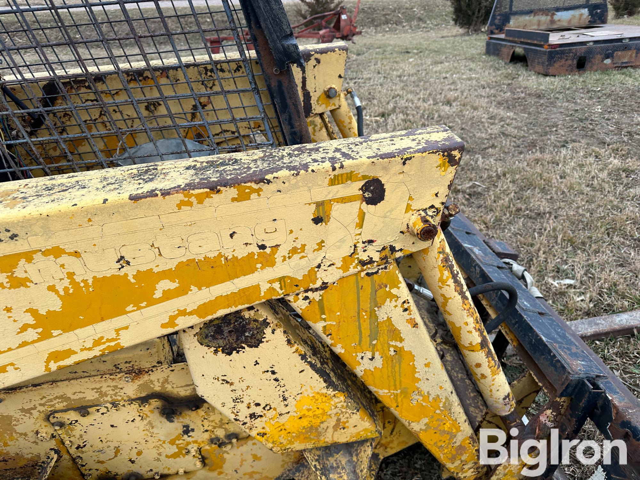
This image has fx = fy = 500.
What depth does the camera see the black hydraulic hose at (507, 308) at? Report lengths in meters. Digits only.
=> 1.26
